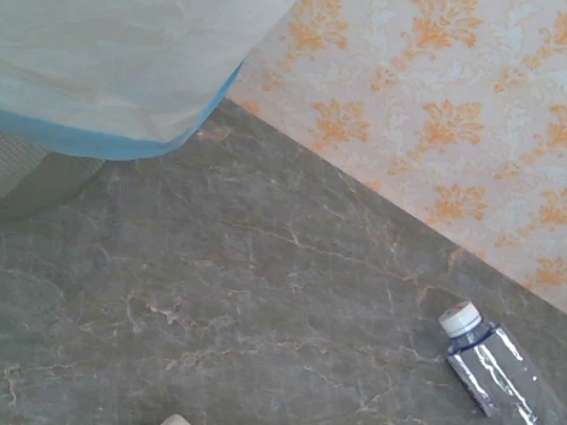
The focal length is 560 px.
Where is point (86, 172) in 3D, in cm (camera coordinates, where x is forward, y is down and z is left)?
(37.1, -2.7, 13.3)

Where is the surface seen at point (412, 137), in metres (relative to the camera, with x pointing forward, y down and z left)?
(0.508, -0.065, -0.113)

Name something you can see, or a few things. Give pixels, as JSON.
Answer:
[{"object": "clear blue-tinted bottle", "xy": [502, 381]}]

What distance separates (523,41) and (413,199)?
0.590 ft

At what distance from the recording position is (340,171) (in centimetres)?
53.7

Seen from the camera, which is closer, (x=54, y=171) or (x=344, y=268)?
(x=54, y=171)

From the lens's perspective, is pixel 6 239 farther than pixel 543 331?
No

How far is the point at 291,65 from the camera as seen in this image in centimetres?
47.9

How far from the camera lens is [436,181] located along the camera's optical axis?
1.761ft

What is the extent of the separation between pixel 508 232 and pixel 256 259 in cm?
27.6

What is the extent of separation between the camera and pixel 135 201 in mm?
399

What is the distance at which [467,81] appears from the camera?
45.7cm

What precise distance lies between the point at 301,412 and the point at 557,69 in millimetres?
315

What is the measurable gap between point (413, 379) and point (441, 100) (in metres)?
0.231

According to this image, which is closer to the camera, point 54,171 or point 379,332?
point 54,171

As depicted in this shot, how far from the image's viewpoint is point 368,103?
0.491 metres

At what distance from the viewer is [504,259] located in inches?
23.34

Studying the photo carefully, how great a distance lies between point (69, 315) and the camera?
334mm
